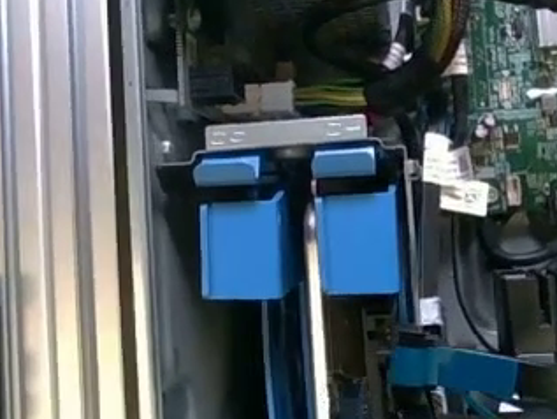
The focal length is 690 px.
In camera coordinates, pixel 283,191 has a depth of 0.20 m.
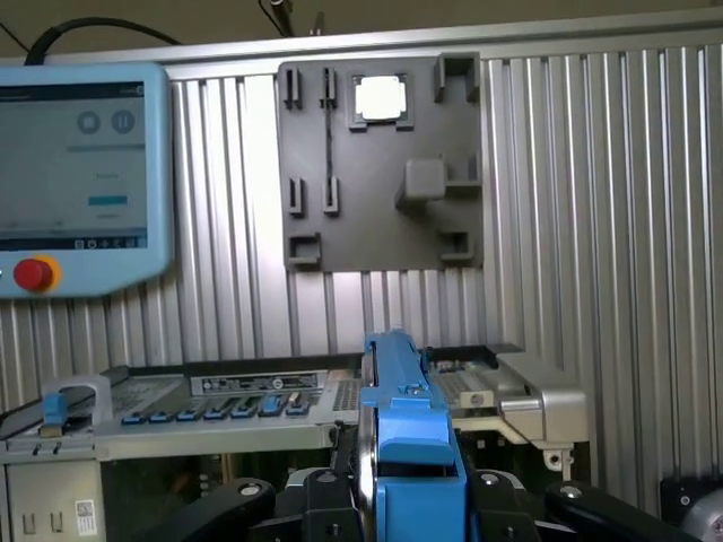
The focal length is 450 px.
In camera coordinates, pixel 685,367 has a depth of 0.47 m.
